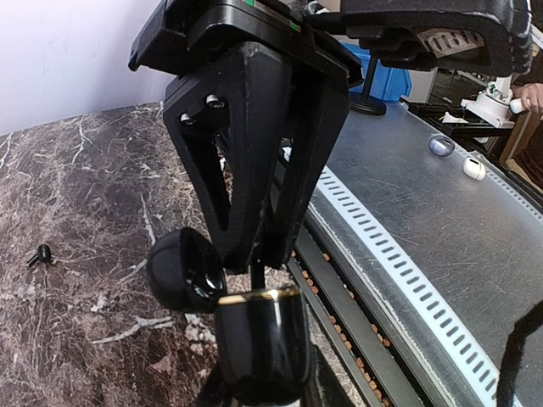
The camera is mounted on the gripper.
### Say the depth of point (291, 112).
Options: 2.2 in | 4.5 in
4.5 in

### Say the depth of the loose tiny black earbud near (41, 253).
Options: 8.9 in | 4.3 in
8.9 in

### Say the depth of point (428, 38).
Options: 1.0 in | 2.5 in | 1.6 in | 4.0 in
2.5 in

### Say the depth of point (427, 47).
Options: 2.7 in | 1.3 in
2.7 in

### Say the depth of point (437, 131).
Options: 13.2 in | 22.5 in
22.5 in

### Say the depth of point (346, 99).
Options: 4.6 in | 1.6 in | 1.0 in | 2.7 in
4.6 in

